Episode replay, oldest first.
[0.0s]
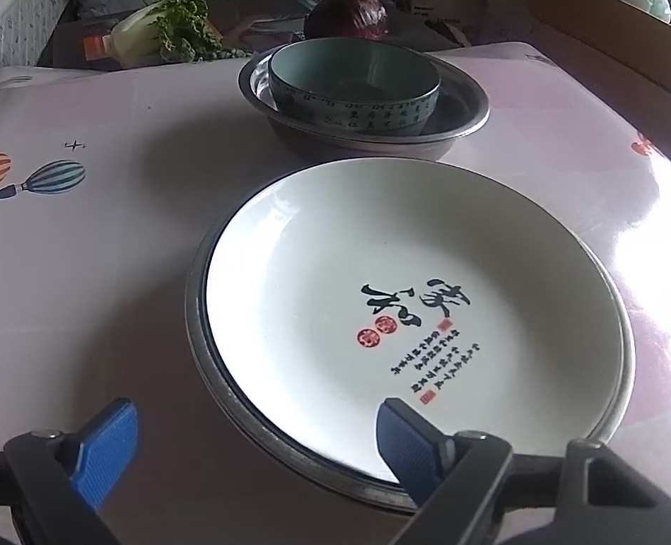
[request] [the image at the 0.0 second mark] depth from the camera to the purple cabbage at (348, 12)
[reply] 55.5 cm
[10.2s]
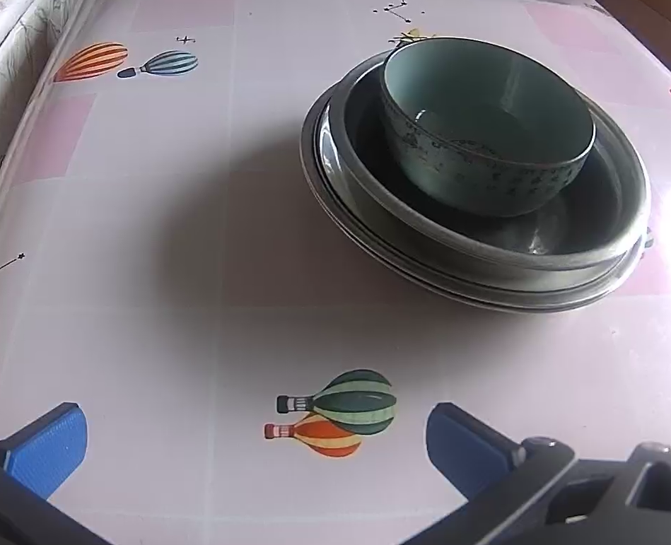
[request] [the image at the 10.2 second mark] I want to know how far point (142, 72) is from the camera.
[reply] 37.1 cm
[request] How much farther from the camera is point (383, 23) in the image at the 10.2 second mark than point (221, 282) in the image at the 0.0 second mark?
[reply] 22.9 cm
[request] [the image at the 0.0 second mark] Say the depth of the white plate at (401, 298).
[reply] 24.5 cm
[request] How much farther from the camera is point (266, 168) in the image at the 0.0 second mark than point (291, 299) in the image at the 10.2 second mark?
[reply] 8.4 cm
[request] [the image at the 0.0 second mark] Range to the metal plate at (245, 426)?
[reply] 16.6 cm
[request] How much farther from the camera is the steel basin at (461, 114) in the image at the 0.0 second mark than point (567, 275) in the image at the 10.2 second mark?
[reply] 11.6 cm
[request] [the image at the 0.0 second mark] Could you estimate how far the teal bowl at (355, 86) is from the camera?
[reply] 36.6 cm
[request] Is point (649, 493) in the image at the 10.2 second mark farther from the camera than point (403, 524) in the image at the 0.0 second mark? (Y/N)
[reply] N
